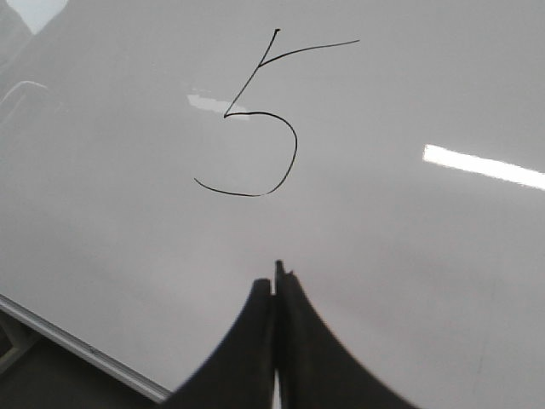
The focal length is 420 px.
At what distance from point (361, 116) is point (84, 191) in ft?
1.02

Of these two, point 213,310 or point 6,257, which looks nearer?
point 213,310

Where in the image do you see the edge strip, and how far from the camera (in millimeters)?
[77, 344], 429 millimeters

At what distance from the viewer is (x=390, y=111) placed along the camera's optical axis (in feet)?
1.10

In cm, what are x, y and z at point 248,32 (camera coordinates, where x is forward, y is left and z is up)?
(39.3, 2.6, 15.3)

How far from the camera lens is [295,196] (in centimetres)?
36.4

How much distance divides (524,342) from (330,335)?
27.5 cm

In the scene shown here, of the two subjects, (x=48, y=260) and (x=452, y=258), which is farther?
(x=48, y=260)

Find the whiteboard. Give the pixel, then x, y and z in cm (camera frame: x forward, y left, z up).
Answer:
(408, 256), at (32.6, -10.3, -4.8)

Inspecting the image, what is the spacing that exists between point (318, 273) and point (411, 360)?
0.10 m

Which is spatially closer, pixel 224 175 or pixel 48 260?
pixel 224 175

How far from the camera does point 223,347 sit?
3.17 inches

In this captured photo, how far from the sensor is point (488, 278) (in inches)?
11.99

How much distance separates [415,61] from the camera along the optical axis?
0.33 metres

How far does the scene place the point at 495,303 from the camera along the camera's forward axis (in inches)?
11.87

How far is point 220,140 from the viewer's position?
397 millimetres

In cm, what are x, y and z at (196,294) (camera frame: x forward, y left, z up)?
(39.5, 7.5, -9.4)

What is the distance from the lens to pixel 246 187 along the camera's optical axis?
0.38m

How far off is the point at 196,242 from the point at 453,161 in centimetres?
23.8
